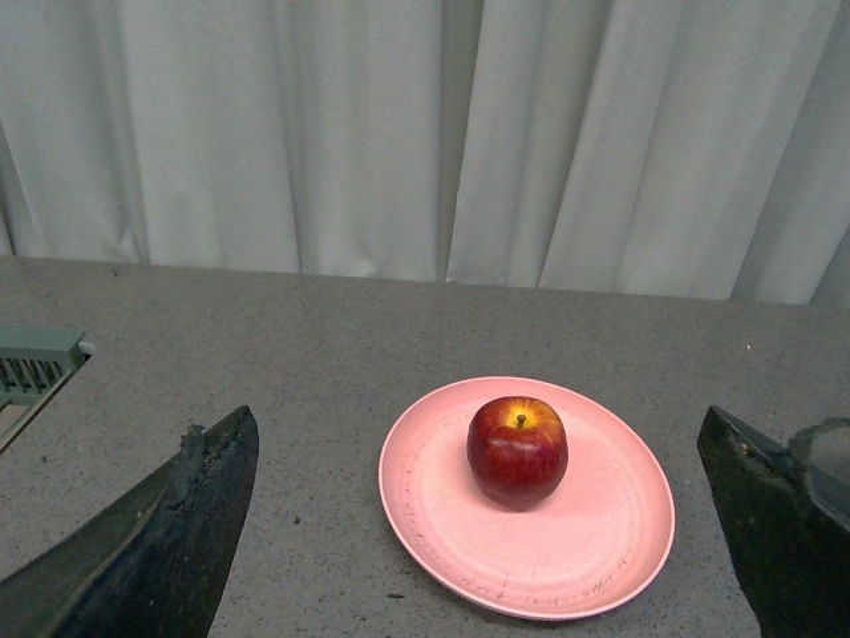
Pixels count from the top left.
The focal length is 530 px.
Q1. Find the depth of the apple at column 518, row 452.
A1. about 14.8 inches

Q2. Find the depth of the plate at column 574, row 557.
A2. about 15.1 inches

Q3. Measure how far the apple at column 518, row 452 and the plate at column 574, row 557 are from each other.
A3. about 3.5 inches

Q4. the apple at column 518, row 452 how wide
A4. about 2.9 inches

